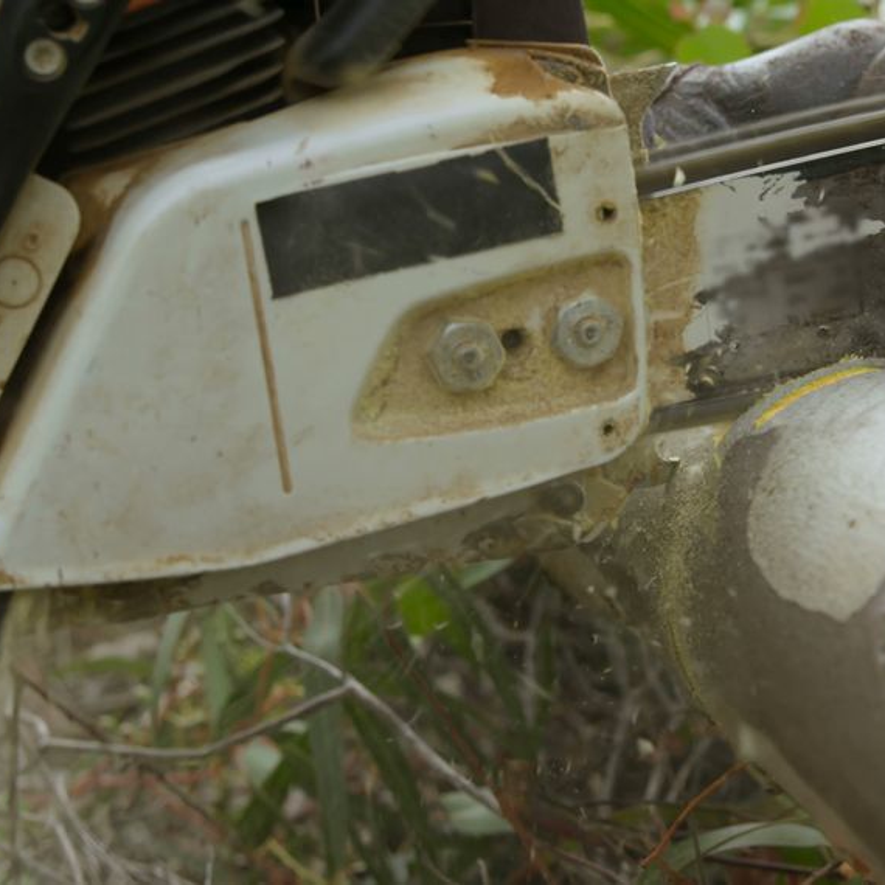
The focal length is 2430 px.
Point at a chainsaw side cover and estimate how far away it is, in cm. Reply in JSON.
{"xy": [325, 333], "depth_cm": 61.5}
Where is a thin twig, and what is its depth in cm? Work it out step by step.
Location: (204, 750)
Endpoints: (47, 750), (353, 693)
Size in the image = √((353 − 47)² + (750 − 693)²) = 311 px
True size ≈ 11.0 cm
Distance from the camera = focal length × true size ÷ size in the image = 2430 × 11.0 ÷ 311 = 85.9 cm
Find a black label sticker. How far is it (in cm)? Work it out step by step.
Location: (409, 216)
Endpoints: (264, 250), (553, 183)
Size in the image = √((553 − 264)² + (250 − 183)²) = 297 px
True size ≈ 7.5 cm
Distance from the camera = focal length × true size ÷ size in the image = 2430 × 7.5 ÷ 297 = 61.4 cm
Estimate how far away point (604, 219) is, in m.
0.64
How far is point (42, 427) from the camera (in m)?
0.60
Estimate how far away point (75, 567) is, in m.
0.61
